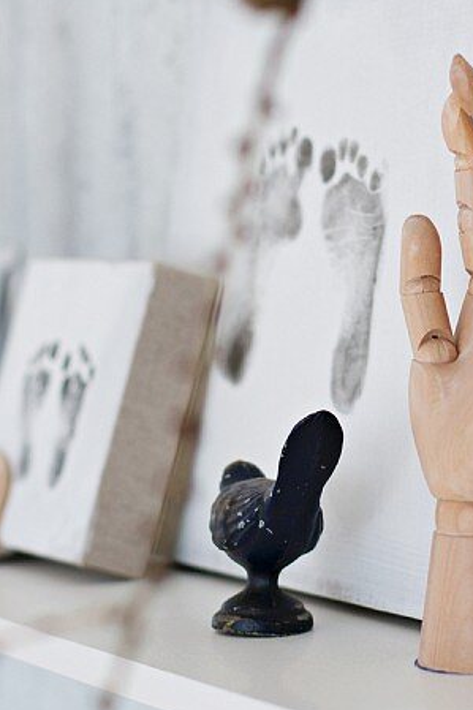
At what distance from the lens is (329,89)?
1183mm

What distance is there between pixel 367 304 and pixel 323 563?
169 mm

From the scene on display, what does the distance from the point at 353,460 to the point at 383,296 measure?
107 mm

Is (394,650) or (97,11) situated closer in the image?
(394,650)

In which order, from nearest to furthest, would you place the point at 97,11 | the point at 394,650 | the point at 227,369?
the point at 394,650 < the point at 227,369 < the point at 97,11

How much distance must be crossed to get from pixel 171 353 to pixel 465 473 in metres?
0.41

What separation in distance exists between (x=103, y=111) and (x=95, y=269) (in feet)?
0.96

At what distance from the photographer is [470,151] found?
35.5 inches

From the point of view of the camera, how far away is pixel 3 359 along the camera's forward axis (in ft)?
4.71

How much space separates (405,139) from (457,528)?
30 cm

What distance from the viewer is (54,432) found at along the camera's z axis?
132 cm

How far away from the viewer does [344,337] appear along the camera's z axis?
3.75 feet

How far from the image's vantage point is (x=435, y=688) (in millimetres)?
903

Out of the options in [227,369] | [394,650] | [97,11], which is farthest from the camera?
[97,11]

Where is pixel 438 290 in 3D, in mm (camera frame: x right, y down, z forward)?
(107, -34, 919)

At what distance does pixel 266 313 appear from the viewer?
1.22 metres

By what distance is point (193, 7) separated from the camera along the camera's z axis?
4.75 ft

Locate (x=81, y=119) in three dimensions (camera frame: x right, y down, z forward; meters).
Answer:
(-0.14, -0.22, 1.61)

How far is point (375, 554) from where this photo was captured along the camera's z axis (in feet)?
3.53

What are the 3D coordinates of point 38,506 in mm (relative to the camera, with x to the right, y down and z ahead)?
(-147, 113, 1304)

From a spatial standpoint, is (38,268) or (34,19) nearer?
(38,268)

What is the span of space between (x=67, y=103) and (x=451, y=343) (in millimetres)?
803

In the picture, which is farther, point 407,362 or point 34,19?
point 34,19
